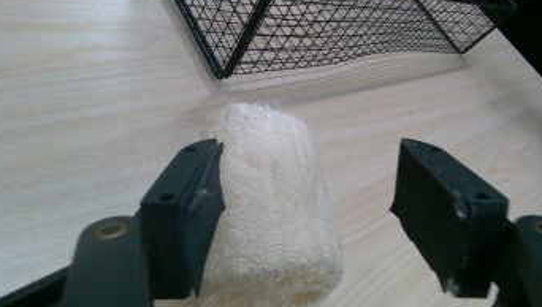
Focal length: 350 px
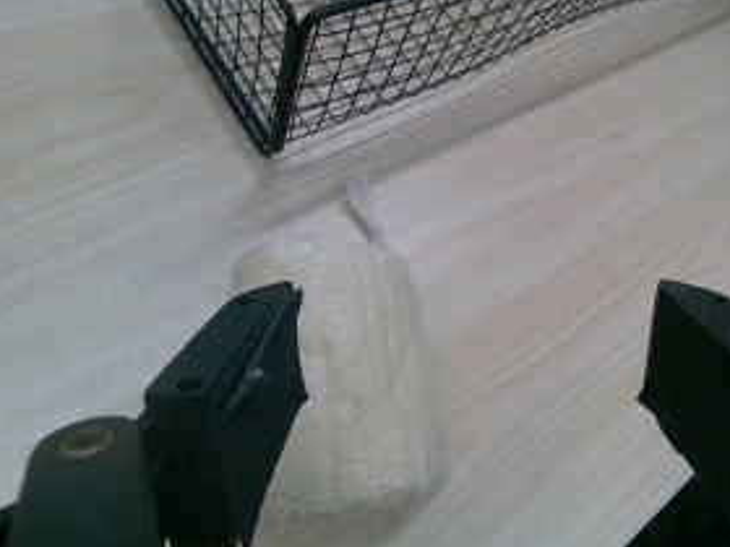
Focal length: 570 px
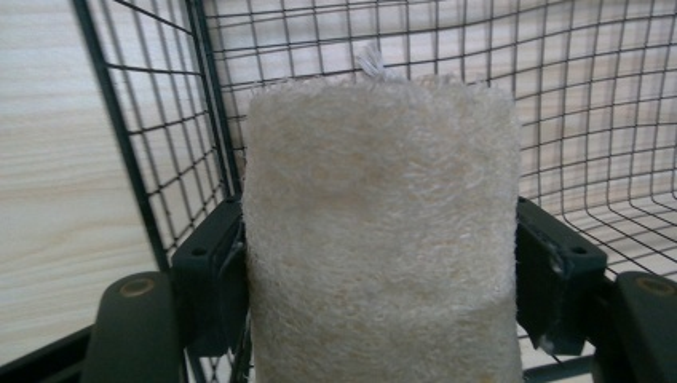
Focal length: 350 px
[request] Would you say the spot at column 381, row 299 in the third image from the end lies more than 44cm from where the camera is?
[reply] no
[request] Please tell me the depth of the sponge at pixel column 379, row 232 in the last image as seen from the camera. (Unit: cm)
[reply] 6.3cm
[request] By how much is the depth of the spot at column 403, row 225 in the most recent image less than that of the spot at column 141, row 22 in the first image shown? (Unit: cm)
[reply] 15.8cm
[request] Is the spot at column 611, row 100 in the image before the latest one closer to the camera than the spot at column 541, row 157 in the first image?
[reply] yes
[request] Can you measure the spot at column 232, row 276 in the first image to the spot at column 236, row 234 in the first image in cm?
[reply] 1.1cm
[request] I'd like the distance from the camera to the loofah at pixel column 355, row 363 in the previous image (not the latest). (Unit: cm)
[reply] 15.5cm
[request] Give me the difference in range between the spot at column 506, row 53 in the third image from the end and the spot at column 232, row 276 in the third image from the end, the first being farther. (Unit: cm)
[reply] 42.7cm
